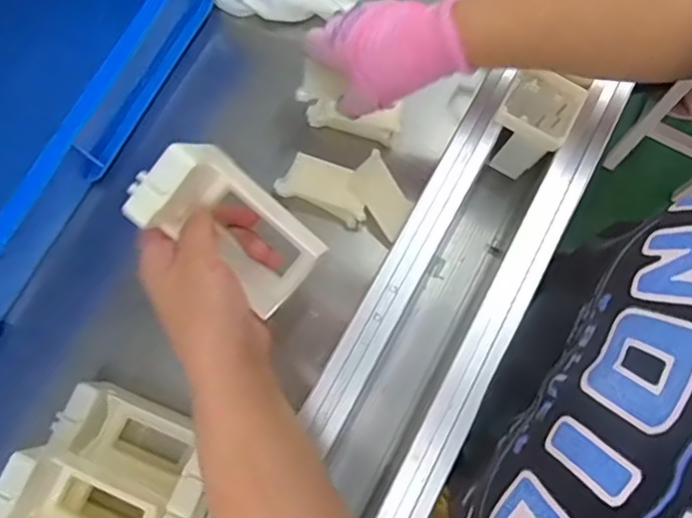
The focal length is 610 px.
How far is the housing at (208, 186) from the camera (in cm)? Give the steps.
Edges: (140, 172), (297, 289)
Actual size: about 11.6 cm
Size in the image = sqrt((297 - 140)^2 + (289 - 172)^2) = 196 px
Distance = focal length * actual size / size in the image = 610 * 11.6 / 196 = 36.1 cm
